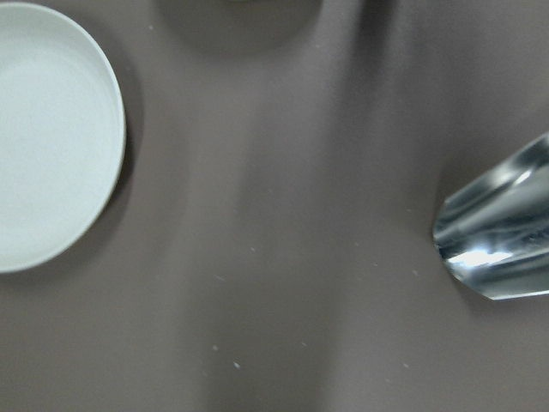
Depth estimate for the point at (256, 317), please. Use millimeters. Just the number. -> 282
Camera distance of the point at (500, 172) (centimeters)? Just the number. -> 26.0
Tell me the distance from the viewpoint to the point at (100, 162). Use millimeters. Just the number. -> 308
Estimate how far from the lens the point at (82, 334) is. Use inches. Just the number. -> 11.9
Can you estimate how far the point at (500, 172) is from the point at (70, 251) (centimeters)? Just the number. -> 31.6
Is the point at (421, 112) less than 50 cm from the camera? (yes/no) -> yes
